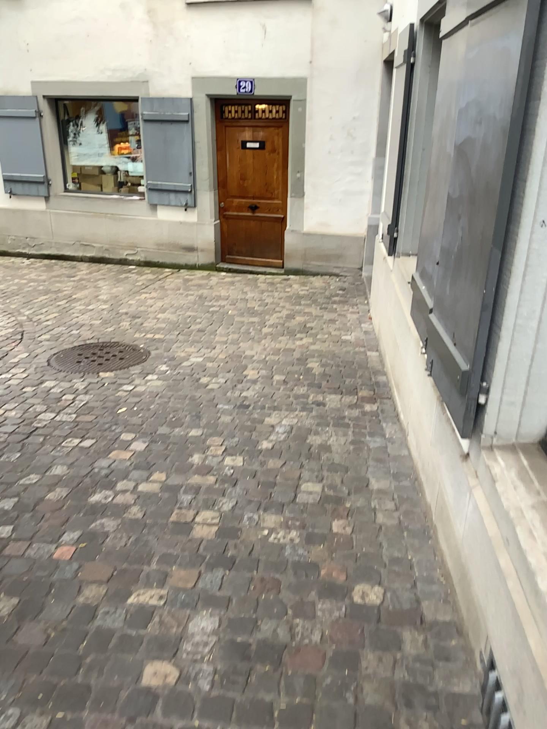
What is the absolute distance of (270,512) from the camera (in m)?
2.50

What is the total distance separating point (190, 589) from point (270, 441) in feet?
3.92

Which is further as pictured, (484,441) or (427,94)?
(427,94)

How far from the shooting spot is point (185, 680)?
1687 millimetres

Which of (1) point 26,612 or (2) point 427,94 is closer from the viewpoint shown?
(1) point 26,612

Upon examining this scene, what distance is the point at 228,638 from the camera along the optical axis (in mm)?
1832

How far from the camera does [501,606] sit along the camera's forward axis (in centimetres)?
147

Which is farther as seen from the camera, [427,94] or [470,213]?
[427,94]

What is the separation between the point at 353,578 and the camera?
2090mm

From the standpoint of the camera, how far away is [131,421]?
135 inches

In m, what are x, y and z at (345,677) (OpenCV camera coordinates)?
(0.20, 0.89, 1.68)

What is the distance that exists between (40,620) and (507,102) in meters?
2.05

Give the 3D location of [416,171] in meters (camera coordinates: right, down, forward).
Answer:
(0.96, -1.24, 4.05)

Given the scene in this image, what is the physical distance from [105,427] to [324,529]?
1527 mm

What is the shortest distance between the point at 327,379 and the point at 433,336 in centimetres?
169

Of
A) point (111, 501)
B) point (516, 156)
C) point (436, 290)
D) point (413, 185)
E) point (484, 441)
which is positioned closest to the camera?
point (516, 156)

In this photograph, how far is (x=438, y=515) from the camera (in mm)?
2229

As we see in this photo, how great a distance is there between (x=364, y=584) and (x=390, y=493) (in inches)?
25.3

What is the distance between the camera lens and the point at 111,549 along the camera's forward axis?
2.28 metres

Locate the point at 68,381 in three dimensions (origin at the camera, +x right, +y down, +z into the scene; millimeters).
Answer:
(-1359, 167, 4035)

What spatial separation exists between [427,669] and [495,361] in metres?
0.89

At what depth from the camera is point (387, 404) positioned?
3.58m

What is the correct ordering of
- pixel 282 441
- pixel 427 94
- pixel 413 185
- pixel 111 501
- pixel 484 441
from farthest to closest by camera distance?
pixel 413 185 → pixel 427 94 → pixel 282 441 → pixel 111 501 → pixel 484 441
